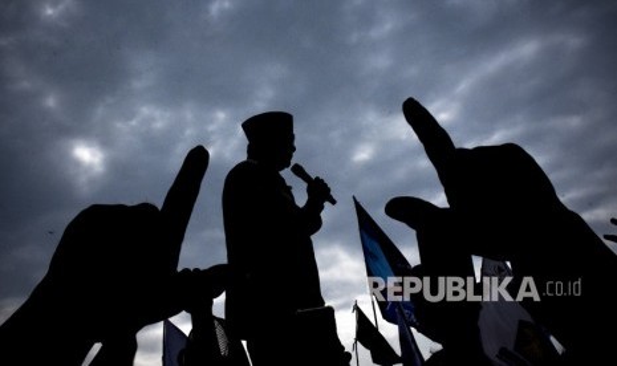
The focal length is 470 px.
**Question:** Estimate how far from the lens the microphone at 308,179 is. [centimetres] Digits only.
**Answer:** 208.0

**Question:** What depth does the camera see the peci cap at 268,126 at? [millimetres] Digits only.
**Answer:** 2108

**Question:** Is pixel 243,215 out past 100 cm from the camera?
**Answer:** Yes.

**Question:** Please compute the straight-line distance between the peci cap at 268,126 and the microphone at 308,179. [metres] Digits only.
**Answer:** 0.302

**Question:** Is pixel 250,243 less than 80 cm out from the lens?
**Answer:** No.

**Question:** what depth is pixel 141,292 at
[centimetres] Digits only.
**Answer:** 93.7

